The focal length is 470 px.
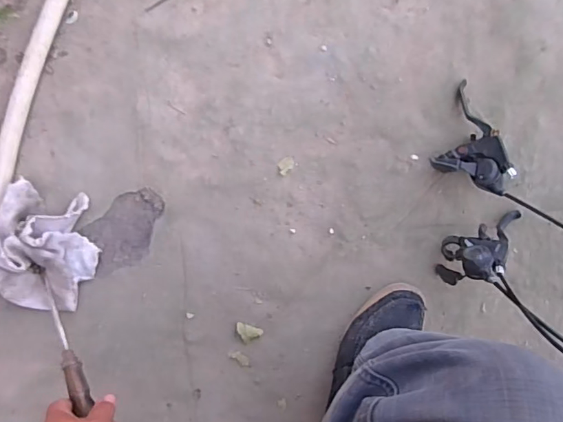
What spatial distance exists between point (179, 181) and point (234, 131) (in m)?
0.095

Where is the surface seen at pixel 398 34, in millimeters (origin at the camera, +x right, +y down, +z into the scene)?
(159, -235, 649)

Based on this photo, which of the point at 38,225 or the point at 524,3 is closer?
the point at 38,225

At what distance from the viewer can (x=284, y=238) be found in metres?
0.644

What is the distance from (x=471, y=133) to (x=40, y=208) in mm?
567

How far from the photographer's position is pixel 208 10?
63.4 centimetres

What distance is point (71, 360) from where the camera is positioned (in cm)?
56.1

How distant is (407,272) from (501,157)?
193 mm

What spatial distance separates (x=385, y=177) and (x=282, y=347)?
10.79 inches

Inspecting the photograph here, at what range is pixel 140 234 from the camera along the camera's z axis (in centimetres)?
63.4

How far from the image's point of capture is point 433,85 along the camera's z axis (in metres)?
0.644

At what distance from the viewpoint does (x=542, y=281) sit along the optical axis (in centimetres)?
65.9

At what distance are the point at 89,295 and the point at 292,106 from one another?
0.361m

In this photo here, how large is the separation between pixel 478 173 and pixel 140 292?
1.527ft

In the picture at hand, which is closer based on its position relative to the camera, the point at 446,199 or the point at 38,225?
the point at 38,225

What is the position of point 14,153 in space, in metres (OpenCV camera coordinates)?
(-0.322, -0.067, 0.614)

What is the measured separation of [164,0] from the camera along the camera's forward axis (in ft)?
2.070

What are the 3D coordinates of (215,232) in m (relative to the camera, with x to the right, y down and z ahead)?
(-0.086, 0.030, 0.634)

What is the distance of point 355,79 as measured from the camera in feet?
2.119

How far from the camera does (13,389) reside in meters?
0.637
